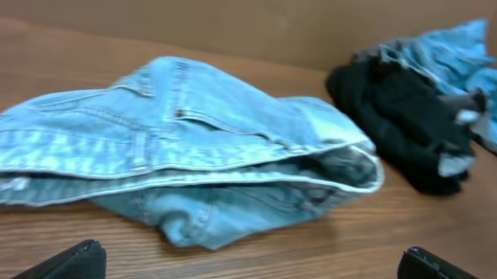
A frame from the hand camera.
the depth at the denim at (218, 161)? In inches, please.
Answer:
about 10.8 inches
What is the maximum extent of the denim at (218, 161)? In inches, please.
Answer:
about 12.8 inches
